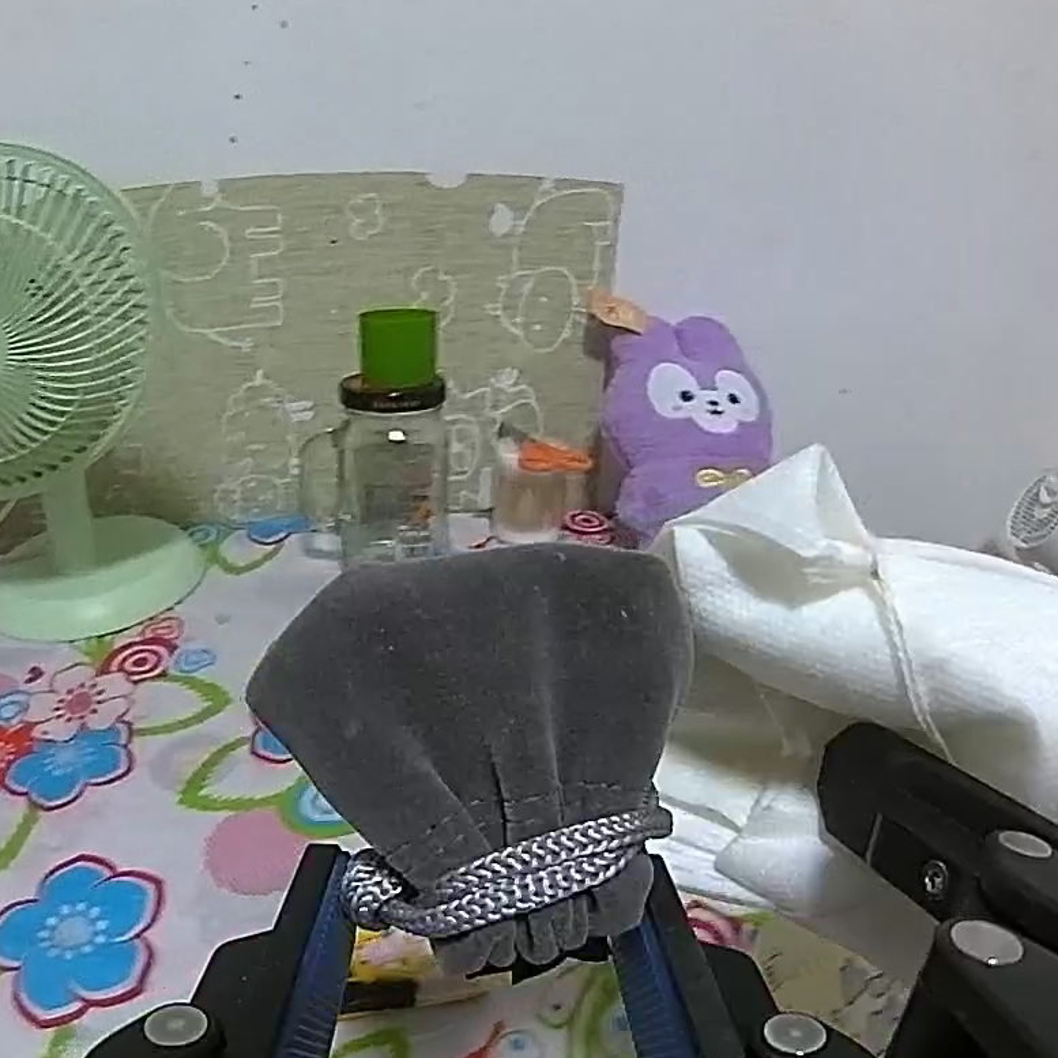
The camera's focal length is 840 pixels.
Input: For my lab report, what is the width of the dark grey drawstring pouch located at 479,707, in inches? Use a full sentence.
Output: The breadth of the dark grey drawstring pouch located at 479,707 is about 1.7 inches.
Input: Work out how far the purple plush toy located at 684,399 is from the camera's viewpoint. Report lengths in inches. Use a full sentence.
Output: The purple plush toy located at 684,399 appears at a camera distance of 23.1 inches.
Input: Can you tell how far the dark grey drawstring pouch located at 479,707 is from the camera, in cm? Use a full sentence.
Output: From the viewpoint of this photo, the dark grey drawstring pouch located at 479,707 is 9.8 centimetres away.
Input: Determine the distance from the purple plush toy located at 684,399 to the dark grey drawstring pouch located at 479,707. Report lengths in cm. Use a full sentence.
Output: Between the purple plush toy located at 684,399 and the dark grey drawstring pouch located at 479,707, the distance is 54.7 centimetres.
